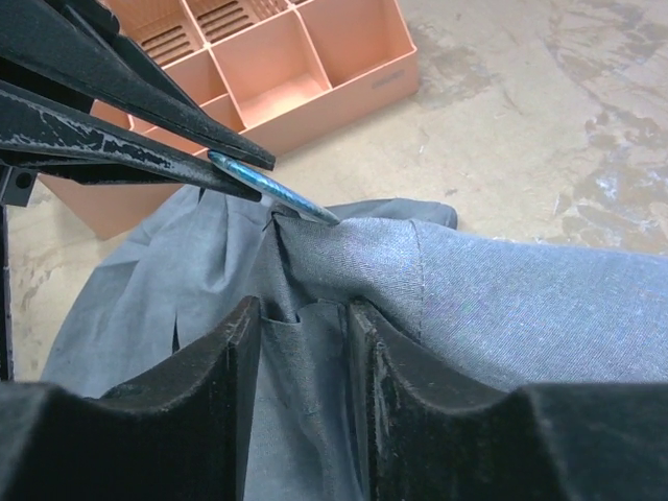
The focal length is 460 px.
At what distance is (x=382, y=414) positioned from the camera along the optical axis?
8.9cm

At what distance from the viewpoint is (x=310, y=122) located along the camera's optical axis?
400 mm

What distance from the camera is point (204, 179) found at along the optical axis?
124 mm

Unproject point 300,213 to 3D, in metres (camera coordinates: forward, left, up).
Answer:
(0.130, 0.010, 0.011)

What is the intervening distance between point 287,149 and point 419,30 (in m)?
0.204

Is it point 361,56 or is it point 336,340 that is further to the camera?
point 361,56

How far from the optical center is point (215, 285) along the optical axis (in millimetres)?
295

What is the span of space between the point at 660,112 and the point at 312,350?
0.369 meters

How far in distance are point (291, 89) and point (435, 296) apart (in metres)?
0.343

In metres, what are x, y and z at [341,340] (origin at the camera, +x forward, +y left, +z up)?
(0.145, -0.002, -0.029)

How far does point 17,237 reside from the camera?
1.388 ft

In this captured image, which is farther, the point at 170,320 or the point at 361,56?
the point at 361,56

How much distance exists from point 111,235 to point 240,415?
344 mm

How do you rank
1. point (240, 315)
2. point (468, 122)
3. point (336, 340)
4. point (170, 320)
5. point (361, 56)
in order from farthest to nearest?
point (361, 56) → point (468, 122) → point (170, 320) → point (336, 340) → point (240, 315)

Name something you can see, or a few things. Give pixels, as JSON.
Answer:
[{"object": "shirt", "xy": [525, 303]}]

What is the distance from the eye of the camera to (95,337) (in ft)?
1.030

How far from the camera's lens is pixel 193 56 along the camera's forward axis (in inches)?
14.69

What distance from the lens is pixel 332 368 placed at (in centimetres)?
14.4
